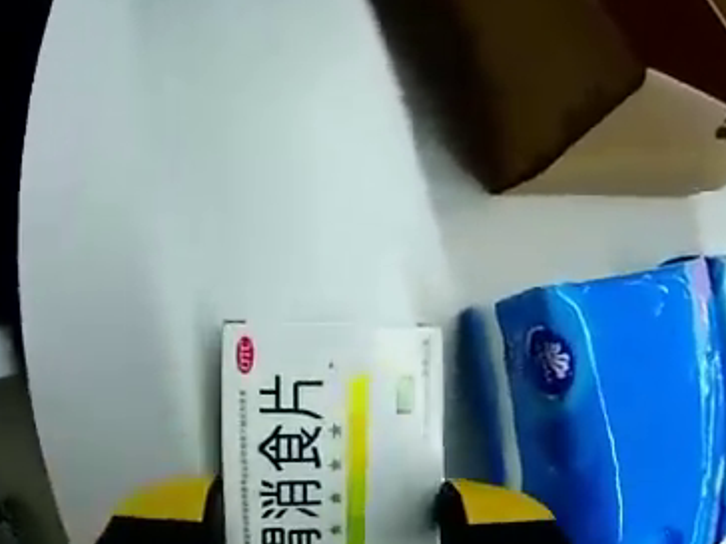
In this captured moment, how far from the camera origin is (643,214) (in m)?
0.20

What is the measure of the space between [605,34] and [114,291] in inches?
7.24

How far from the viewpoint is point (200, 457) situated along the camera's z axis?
0.13 meters

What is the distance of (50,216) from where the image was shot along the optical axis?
5.15 inches

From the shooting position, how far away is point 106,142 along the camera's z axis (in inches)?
5.62

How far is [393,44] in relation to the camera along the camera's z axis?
18.5 centimetres

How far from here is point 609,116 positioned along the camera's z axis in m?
0.11

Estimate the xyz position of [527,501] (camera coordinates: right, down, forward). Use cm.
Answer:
(4.3, 5.6, 8.9)

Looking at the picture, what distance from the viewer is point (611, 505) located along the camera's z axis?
96mm

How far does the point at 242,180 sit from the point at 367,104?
6.5cm

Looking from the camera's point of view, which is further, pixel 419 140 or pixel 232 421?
pixel 419 140

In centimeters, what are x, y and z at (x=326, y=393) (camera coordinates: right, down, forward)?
(-0.9, 3.0, 10.0)

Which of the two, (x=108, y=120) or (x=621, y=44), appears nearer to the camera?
(x=621, y=44)

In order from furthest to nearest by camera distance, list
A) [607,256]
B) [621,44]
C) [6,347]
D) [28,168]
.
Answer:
[6,347], [607,256], [28,168], [621,44]

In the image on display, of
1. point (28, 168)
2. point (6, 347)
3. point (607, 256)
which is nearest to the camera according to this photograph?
point (28, 168)

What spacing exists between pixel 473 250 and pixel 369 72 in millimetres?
92

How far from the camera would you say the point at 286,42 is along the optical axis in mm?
172

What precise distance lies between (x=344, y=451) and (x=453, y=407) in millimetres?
65

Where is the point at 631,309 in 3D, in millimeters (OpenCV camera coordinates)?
(86, 10, 114)

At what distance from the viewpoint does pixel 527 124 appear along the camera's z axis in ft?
0.48

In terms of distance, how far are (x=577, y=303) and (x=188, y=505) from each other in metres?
0.12

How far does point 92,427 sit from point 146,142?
11.2 centimetres
